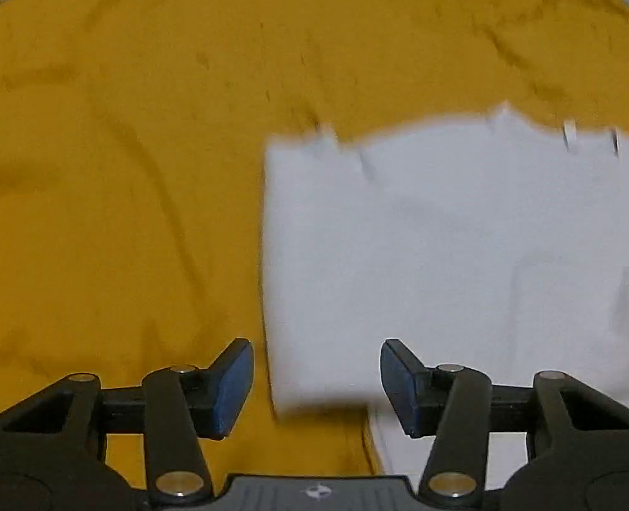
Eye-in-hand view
In this picture, how far from the camera is the yellow bedspread near x=67, y=135?
0.354 m
In this picture, how far from the camera is pixel x=420, y=19?
0.631 m
In this picture, how far from the camera is pixel x=439, y=32?
0.603 m
In this picture, how far from the camera is pixel x=25, y=131?
0.348 m
In this picture, how far from the camera is pixel x=436, y=405?
0.099 m
In this picture, how far from the camera is pixel x=474, y=146?
0.409 m
